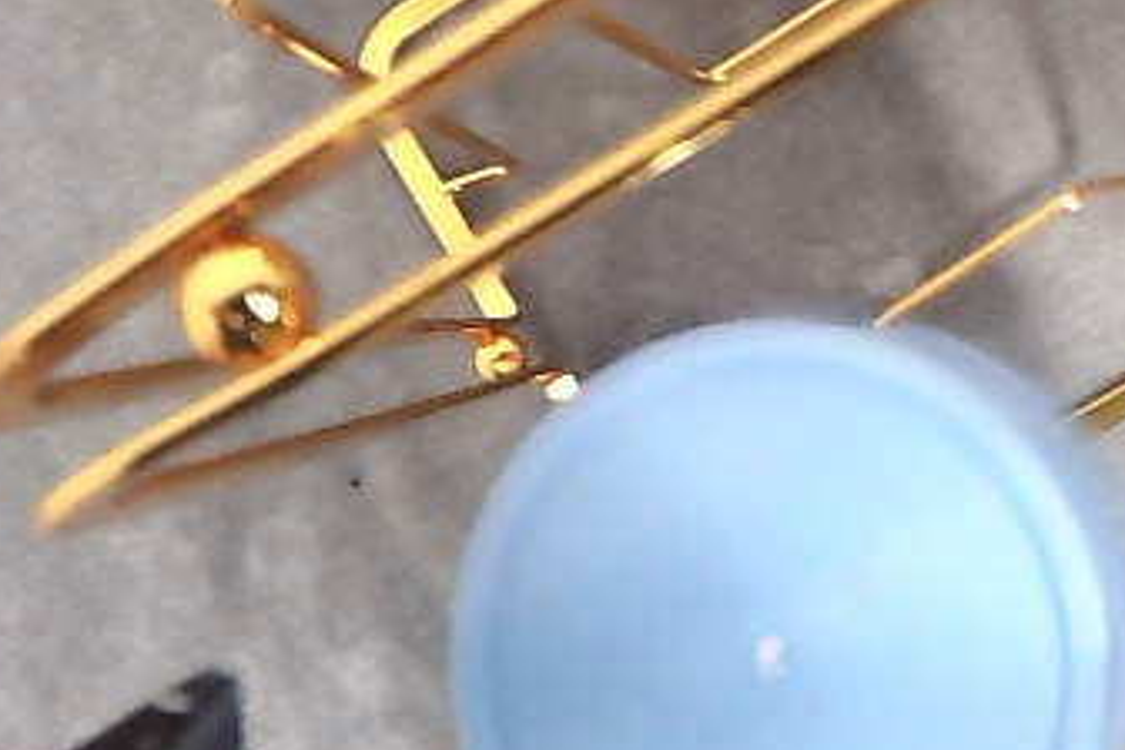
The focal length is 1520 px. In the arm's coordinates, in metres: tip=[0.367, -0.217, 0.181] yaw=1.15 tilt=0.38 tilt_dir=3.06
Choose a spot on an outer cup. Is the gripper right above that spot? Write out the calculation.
Outer cup: pixel (805, 644)
Where the gripper would land: (743, 688)
Offset right in the image ≈ 0.005 m
Offset up in the image ≈ 0.003 m
Image right, in the arm's axes = (cos(yaw), sin(yaw)) = (cos(1.15), sin(1.15)) = (0.408, 0.913)
Image up, in the arm's axes = (-sin(yaw), cos(yaw)) = (-0.913, 0.408)
Move = offset right × image right + offset up × image up = 0.005 × (0.408, 0.913) + 0.003 × (-0.913, 0.408) = (-0.001, 0.006) m
Goal = tip + move = (0.367, -0.217) + (-0.001, 0.006) = (0.366, -0.211) m
Length of the move = √((-0.001)² + 0.006²) = 0.006 m
Lined up (within 0.02 m)? 0.006 < 0.02, so yes
